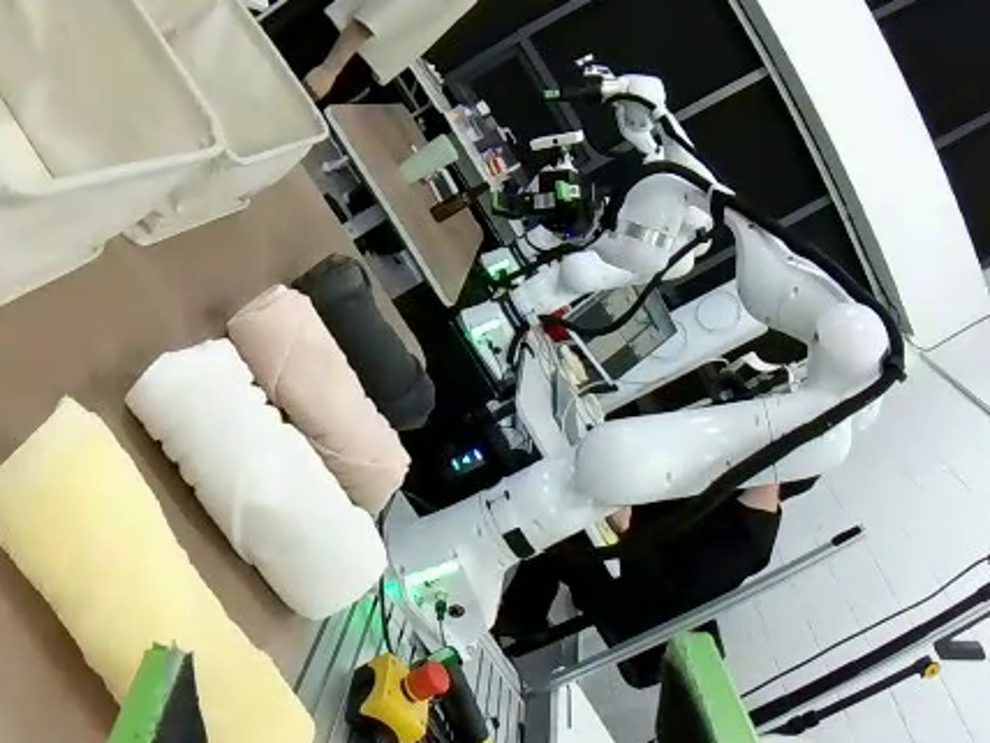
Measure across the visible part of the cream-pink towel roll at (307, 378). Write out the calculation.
Real size ≈ 21.5 cm
Edge pixels: (255, 298), (388, 502)
Size in the image = sqrt((388 - 255)^2 + (502 - 298)^2) = 244 px
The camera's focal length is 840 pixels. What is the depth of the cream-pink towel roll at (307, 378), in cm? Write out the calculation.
Depth = focal length * real size / size in the image = 840 * 21.5 / 244 = 74.0 cm
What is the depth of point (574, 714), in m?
1.33
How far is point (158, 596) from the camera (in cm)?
39.2
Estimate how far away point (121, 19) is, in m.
0.53
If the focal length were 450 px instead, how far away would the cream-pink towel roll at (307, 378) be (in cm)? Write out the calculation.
Depth = focal length * real size / size in the image = 450 * 21.5 / 244 = 39.7 cm
